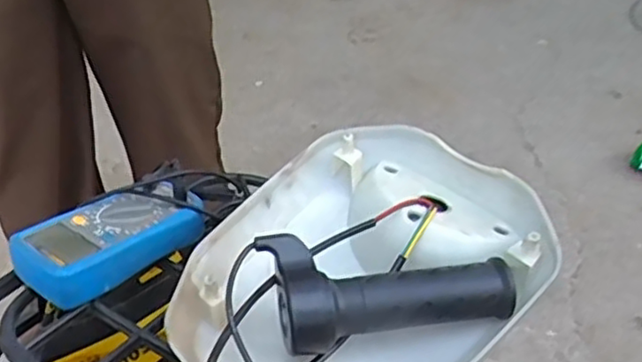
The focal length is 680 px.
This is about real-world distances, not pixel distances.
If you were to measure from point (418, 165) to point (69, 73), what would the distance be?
47.3 cm

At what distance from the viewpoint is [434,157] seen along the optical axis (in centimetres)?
48.5

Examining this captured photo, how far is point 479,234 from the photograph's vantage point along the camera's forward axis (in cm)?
44.0

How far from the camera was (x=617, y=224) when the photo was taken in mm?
1406

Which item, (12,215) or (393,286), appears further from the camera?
(12,215)

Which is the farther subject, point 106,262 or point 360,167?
point 360,167

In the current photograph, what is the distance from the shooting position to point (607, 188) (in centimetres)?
152.3

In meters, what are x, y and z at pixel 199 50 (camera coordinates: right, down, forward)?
(-0.152, -0.162, 0.846)

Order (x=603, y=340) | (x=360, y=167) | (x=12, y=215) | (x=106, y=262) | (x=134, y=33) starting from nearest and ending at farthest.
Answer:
(x=106, y=262), (x=360, y=167), (x=134, y=33), (x=12, y=215), (x=603, y=340)

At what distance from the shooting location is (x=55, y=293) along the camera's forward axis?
0.420 m

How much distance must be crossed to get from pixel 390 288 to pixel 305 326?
0.179 ft

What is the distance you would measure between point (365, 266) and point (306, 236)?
0.158 ft

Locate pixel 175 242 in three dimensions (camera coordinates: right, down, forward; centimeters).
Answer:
(-10.5, 4.5, 47.9)

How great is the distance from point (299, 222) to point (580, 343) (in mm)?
860

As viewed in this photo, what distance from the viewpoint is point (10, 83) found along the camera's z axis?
0.722m

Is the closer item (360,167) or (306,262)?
(306,262)

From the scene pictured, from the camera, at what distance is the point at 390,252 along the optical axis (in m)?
0.455

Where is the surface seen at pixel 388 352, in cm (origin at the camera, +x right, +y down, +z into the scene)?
(4.1, 10.5, 41.7)

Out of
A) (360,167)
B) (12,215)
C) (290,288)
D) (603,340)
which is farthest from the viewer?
(603,340)

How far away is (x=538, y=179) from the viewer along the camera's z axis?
1.627 m

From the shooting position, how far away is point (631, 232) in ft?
4.546

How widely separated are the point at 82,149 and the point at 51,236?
43.0 centimetres

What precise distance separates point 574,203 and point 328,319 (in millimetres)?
1231
